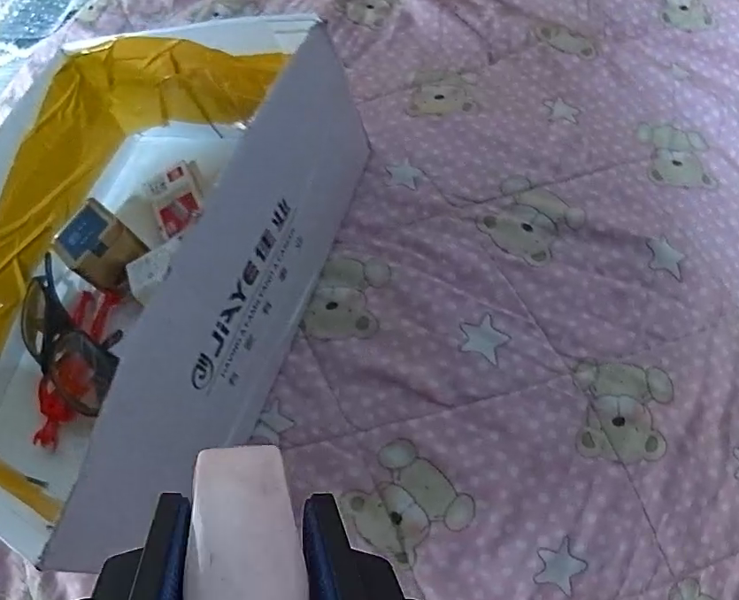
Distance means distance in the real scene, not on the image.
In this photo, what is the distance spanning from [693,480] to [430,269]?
195mm

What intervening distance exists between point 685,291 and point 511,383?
0.126 meters

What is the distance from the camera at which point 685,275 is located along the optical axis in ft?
0.957

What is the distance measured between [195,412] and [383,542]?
11.7 cm

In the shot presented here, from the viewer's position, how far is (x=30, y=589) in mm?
272

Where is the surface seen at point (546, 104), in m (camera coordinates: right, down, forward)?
(0.134, -0.142, 0.367)

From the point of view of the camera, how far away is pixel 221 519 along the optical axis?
99mm

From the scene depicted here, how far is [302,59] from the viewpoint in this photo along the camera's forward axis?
26.3 centimetres

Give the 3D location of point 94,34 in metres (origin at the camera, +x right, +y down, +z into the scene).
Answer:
(-0.287, -0.312, 0.507)

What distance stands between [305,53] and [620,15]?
29.1cm

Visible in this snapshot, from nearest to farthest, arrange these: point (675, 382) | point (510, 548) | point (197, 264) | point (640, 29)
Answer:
point (197, 264)
point (510, 548)
point (675, 382)
point (640, 29)

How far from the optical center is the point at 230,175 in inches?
9.03

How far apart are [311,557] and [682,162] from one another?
1.174ft

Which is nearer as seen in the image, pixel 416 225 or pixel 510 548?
pixel 510 548

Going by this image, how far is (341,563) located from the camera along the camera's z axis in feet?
0.294

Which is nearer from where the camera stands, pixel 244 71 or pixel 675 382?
pixel 675 382

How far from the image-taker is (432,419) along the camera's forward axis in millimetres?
286

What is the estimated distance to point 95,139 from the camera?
39.9 centimetres

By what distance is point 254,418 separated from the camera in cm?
30.0

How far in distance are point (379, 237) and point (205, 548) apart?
0.889 feet

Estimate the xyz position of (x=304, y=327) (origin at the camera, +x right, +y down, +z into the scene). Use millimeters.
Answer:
(-40, 17, 328)

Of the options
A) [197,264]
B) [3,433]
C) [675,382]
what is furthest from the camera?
[3,433]

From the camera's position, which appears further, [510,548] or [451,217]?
[451,217]
